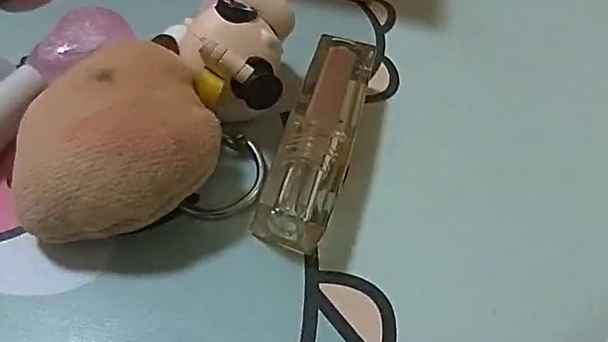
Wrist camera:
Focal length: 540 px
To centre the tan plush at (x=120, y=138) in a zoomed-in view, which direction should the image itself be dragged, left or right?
Right.
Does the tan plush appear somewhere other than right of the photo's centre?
Yes.
